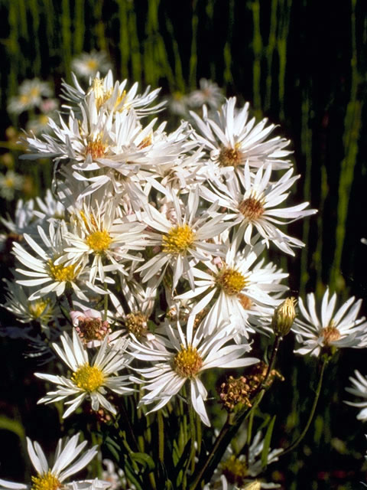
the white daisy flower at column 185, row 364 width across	0.032 m.
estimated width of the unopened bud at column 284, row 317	0.006 m.
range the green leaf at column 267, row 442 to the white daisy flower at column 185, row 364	0.050 m.
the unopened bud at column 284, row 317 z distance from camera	0.251 m.
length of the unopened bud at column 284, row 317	0.011 m.
